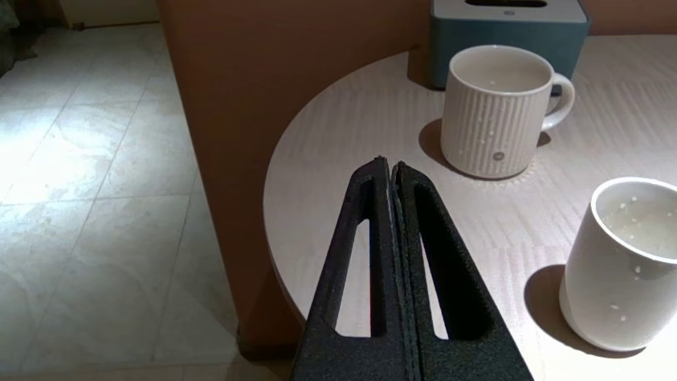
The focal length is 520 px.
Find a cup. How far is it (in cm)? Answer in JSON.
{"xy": [639, 260], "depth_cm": 29.4}
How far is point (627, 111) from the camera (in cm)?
59.6
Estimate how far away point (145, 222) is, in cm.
150.2
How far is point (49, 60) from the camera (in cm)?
221.4
